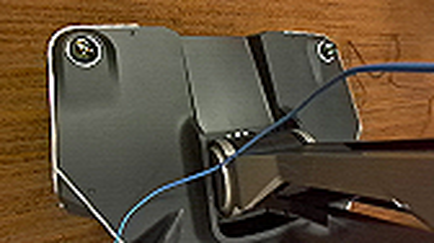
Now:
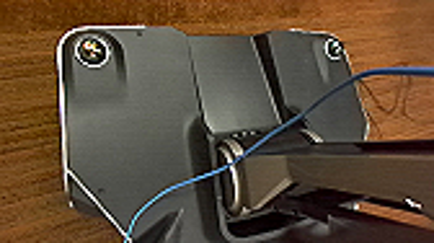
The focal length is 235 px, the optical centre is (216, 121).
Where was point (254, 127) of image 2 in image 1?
[247, 127]
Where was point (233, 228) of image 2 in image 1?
[225, 229]
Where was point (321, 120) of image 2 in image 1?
[314, 117]
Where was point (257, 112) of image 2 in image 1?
[249, 109]
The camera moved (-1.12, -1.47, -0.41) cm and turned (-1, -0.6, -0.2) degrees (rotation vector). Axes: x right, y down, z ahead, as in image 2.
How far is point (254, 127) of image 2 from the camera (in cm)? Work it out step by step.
In image 1: (247, 127)
Lens distortion: small
With the camera's turn undone = (247, 127) rotated by (1, 0.6, 0.2) degrees = (249, 123)
Parallax in x = 249 − 254 = -5 px, too small to triangulate
Depth by eye ≈ 50.1 cm
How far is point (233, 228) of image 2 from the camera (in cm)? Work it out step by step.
In image 1: (225, 229)
Lens distortion: small
With the camera's turn undone = (225, 229) rotated by (1, 0.6, 0.2) degrees = (227, 224)
Parallax in x = 227 − 233 = -6 px, too small to triangulate
Depth by eye ≈ 39.7 cm
